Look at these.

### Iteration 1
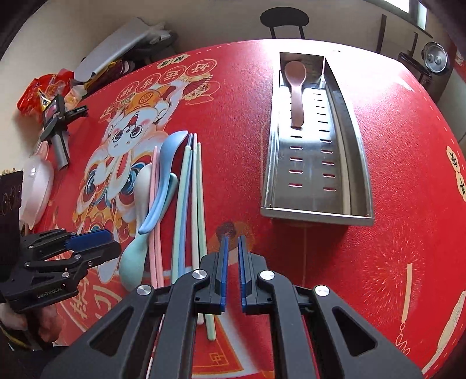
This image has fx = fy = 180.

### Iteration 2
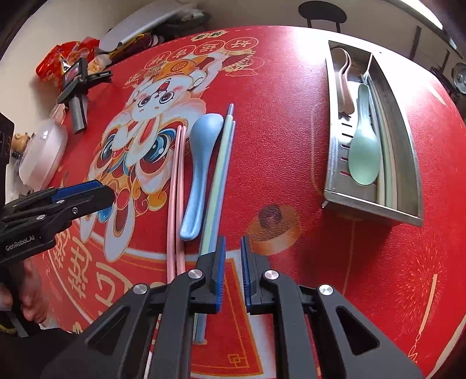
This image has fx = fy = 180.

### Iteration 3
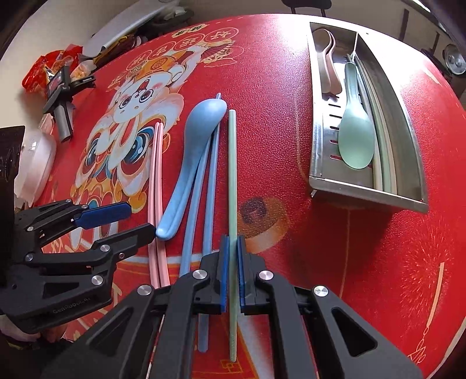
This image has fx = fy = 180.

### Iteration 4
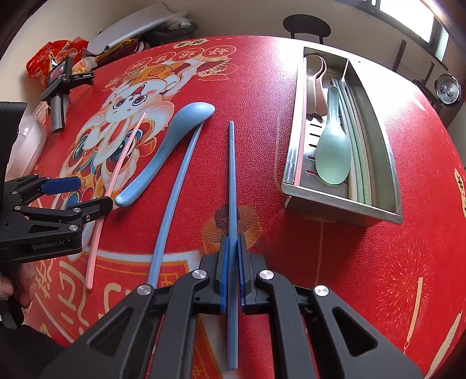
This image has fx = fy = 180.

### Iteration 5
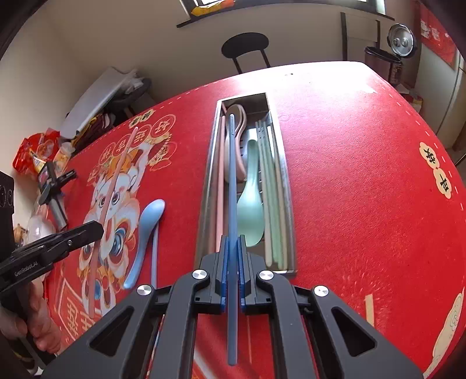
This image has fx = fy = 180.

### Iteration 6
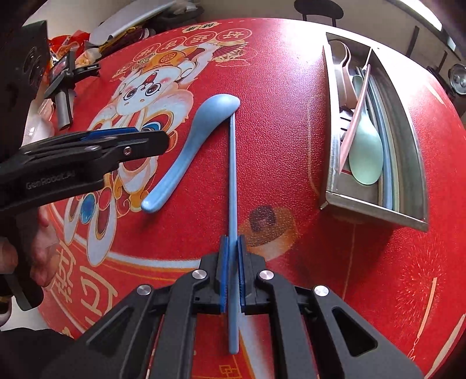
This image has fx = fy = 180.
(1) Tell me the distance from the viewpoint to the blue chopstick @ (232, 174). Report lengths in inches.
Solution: Roughly 5.9 inches
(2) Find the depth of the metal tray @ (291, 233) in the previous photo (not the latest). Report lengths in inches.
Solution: Roughly 6.1 inches
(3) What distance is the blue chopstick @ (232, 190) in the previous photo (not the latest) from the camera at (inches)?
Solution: Roughly 5.8 inches
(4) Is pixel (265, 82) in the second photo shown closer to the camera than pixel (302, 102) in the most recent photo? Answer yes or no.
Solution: No
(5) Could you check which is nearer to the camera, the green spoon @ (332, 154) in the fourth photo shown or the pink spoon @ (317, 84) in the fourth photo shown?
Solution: The green spoon
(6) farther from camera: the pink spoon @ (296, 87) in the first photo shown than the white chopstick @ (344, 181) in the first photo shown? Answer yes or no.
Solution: Yes
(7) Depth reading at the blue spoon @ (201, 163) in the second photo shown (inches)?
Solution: Roughly 6.8 inches
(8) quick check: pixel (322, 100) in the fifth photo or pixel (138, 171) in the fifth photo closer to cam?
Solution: Pixel (322, 100) in the fifth photo
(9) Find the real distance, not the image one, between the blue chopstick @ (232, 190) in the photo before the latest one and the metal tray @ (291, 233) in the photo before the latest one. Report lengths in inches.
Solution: Roughly 2.7 inches
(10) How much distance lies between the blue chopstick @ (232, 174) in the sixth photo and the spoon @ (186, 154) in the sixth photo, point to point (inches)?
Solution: Roughly 1.9 inches
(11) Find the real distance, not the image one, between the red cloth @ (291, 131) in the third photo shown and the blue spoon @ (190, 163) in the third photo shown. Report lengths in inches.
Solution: Roughly 3.9 inches
